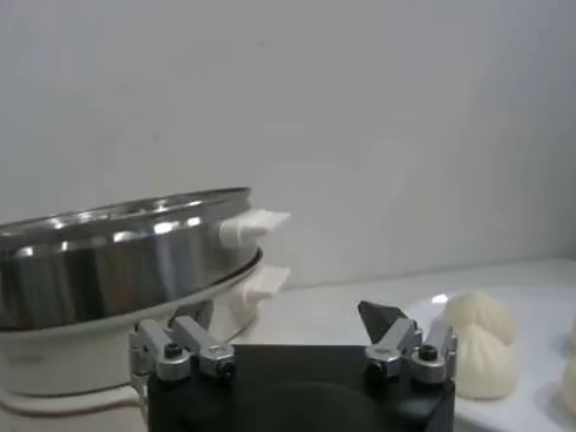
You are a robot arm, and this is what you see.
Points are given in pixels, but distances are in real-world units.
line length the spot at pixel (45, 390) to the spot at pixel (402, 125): 64.4 cm
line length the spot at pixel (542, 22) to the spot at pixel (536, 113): 14.8 cm
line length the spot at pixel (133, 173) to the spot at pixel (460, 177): 61.7 cm
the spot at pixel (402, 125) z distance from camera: 69.9 cm
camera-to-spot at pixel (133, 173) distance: 73.6 cm
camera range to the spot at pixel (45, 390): 28.1 cm
